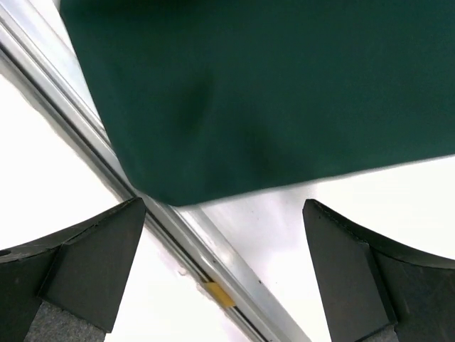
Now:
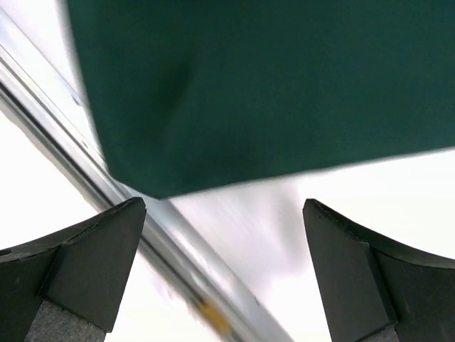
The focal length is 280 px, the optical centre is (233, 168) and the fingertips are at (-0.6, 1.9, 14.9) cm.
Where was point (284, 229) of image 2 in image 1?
[286, 213]
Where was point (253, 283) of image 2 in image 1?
[253, 259]
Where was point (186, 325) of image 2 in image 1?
[194, 298]
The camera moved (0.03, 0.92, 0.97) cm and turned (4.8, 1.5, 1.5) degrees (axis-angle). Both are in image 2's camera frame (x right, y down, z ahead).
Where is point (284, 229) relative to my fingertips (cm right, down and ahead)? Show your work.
Match in image 1: (286, 213)
Lens distortion: small
Without the rotation = (286, 213) rotated by (-4.8, -1.5, -1.5) degrees = (281, 236)
Disparity in y = 236 − 229 = 7 px, too small to triangulate
Depth by eye ≈ 22.3 cm
Right of the camera = (x − centre x) × depth ÷ focal length = (284 − 233) × 22.3 ÷ 280 = 4.1 cm
Down from the camera = (y − centre y) × depth ÷ focal length = (229 − 168) × 22.3 ÷ 280 = 4.9 cm
From the fingertips = (right, down, depth) − fingertips = (4.1, 4.9, 22.3) − (-0.6, 1.9, 14.9) = (4.7, 3.0, 7.4) cm
If I closed now, would that point be between the fingertips? no
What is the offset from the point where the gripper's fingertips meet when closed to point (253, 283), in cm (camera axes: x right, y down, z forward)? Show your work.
Match in image 1: (253, 259)
Lens distortion: small
Without the rotation = (253, 259) rotated by (-4.8, -1.5, -1.5) degrees = (249, 285)
Disparity in x = 249 − 253 = -4 px, too small to triangulate
Depth by eye ≈ 23.0 cm
Right of the camera = (x − centre x) × depth ÷ focal length = (253 − 233) × 23.0 ÷ 280 = 1.6 cm
Down from the camera = (y − centre y) × depth ÷ focal length = (283 − 168) × 23.0 ÷ 280 = 9.4 cm
From the fingertips = (right, down, depth) − fingertips = (1.6, 9.4, 23.0) − (-0.6, 1.9, 14.9) = (2.2, 7.5, 8.1) cm
If I closed now, would that point be between the fingertips? no
